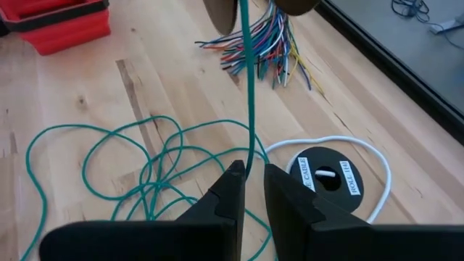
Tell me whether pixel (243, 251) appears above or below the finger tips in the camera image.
Below.

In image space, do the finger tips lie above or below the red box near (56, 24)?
Below.

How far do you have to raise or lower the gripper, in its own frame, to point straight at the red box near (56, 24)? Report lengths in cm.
Up 7.9 centimetres.

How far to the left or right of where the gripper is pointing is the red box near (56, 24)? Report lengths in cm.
Left 22.5 centimetres.

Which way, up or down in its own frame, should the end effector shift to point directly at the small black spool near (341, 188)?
Down.

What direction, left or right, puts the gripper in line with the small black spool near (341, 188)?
Right.

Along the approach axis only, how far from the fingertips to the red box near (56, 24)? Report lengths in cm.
21.3 centimetres.

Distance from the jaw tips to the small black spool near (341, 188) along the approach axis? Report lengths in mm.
85 millimetres.

